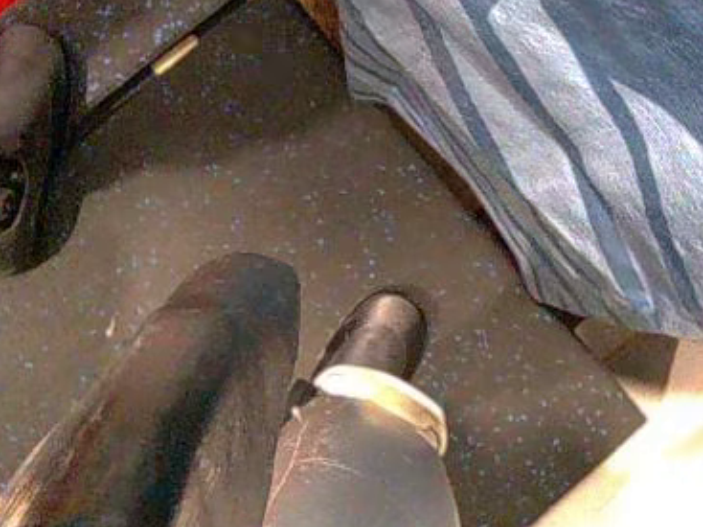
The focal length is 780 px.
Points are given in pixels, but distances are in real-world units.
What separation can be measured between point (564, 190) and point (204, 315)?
11.45 inches

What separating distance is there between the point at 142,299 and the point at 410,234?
0.23 m

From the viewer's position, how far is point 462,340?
635 mm

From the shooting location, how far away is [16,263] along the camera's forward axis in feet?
2.04

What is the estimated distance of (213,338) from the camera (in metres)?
0.08

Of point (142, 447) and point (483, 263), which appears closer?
point (142, 447)

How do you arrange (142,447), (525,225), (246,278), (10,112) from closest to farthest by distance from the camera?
1. (142,447)
2. (246,278)
3. (525,225)
4. (10,112)

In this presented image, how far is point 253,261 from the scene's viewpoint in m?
0.10

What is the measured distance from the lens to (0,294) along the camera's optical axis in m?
0.65

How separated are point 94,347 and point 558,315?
0.38 meters

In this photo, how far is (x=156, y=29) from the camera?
61.3cm

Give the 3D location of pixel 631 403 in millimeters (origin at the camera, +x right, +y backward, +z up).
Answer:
(235, -638, -117)

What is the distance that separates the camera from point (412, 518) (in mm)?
187

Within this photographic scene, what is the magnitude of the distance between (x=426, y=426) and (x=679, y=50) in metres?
0.18

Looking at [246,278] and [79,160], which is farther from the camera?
[79,160]

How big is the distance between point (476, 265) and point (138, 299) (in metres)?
0.28

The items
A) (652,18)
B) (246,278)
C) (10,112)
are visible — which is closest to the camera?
(246,278)

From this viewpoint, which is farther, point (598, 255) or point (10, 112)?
point (10, 112)

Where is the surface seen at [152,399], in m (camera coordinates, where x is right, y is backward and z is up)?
(-0.016, -0.067, -0.011)

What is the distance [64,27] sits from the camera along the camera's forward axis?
24.26 inches

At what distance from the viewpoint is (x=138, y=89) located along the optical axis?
0.63m

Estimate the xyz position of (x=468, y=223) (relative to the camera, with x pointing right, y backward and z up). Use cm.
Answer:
(9.6, -62.2, 3.3)

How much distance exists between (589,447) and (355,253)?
0.833 ft
